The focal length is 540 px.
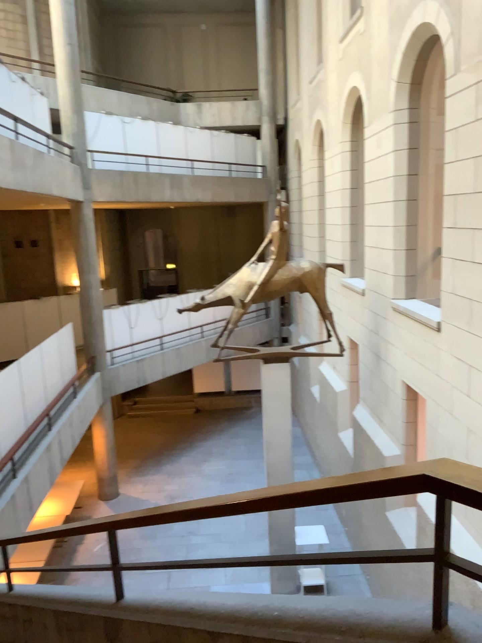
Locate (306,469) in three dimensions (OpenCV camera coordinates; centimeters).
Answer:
(25, 58, 201)

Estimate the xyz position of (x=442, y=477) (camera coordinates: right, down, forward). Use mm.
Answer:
(490, 395, 1301)

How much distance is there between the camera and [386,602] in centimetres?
161

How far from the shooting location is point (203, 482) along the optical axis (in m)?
2.26

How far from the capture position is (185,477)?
2369 millimetres

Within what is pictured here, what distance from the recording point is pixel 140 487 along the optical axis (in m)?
2.47

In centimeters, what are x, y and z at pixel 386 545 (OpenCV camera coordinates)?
(44, 69, 160)

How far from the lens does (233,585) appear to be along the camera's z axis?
84.1 inches

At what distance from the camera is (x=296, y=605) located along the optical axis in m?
1.76

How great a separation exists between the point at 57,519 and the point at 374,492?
2405 millimetres

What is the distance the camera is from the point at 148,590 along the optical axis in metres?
2.75

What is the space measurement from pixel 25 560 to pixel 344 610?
2.67 meters

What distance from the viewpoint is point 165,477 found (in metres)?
2.45

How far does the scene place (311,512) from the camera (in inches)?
70.4
